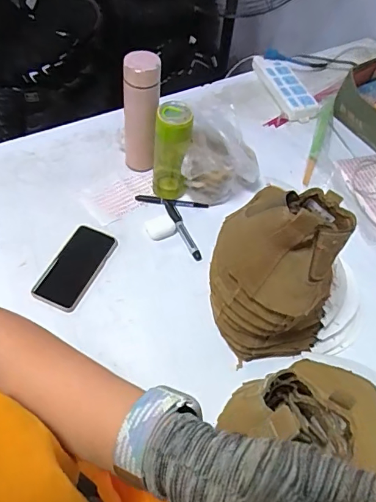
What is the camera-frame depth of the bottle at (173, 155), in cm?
84.1
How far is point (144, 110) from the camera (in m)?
0.832
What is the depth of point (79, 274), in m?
0.781
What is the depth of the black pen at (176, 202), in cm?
89.3
